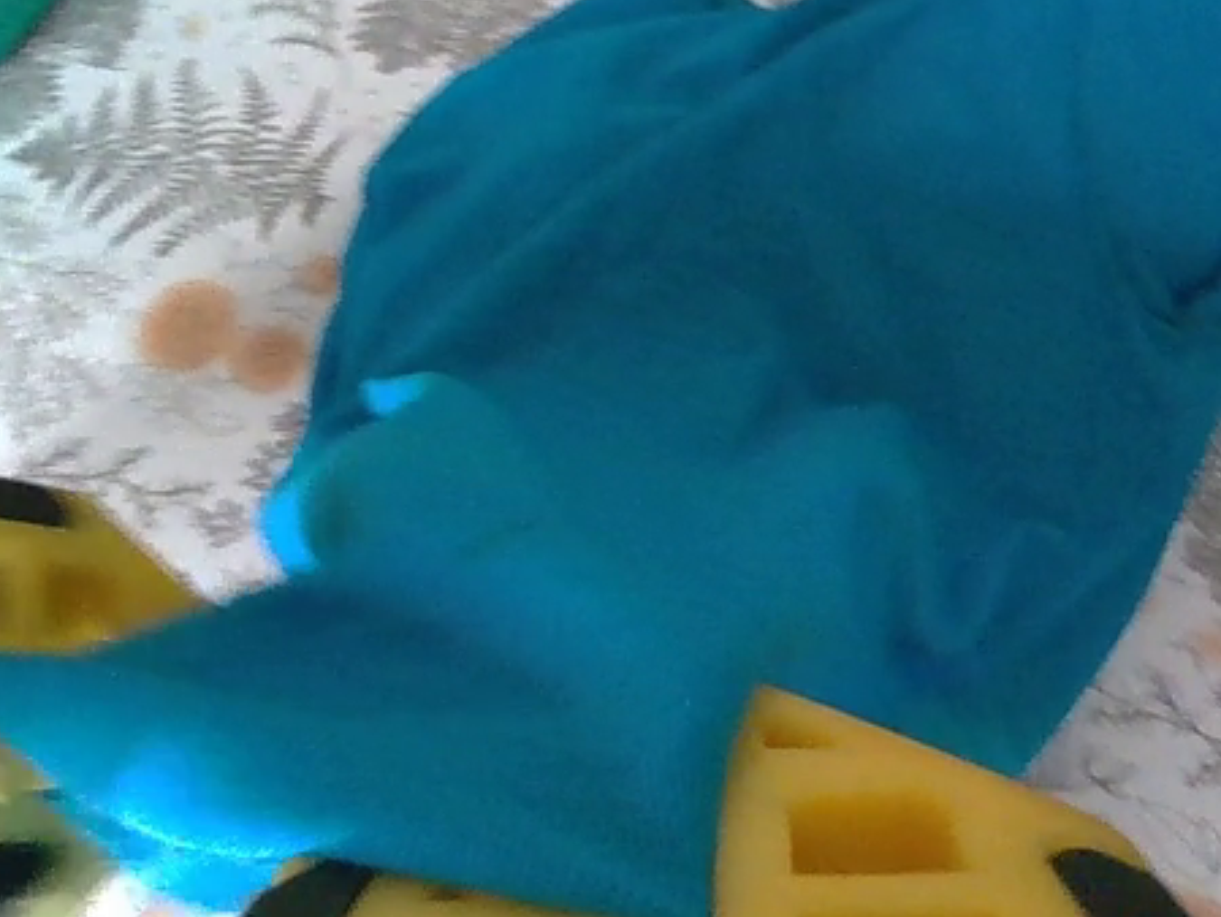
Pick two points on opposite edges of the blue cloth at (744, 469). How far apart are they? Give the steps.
Actual size: about 30.6 cm
Edge pixels: (386, 156), (1047, 734)
Apparent size = sqrt((1047 - 386)^2 + (734 - 156)^2) = 878 px
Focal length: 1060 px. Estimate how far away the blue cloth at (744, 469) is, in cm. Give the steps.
Distance from the camera = focal length * actual size / apparent size = 1060 * 30.6 / 878 = 36.9 cm
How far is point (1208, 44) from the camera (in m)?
0.372
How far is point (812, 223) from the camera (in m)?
0.378
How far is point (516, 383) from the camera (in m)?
0.338
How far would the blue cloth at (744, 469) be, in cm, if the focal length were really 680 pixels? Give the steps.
Distance from the camera = focal length * actual size / apparent size = 680 * 30.6 / 878 = 23.7 cm
